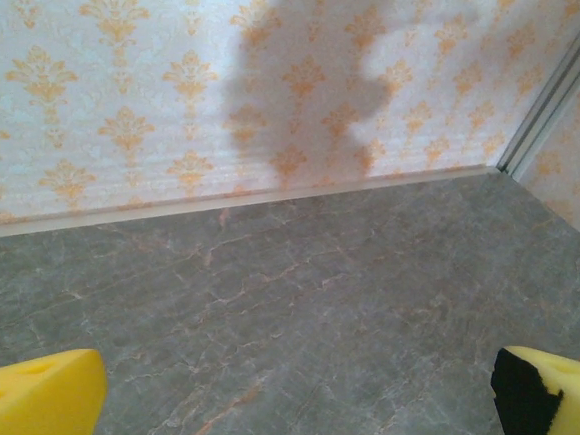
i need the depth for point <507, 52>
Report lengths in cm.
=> 60.6 centimetres
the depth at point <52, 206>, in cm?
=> 47.4 centimetres
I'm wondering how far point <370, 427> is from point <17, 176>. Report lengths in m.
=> 0.449 metres
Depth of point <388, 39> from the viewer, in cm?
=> 51.0 centimetres
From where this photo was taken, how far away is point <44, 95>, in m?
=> 0.395 metres
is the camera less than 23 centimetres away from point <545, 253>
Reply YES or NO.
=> NO
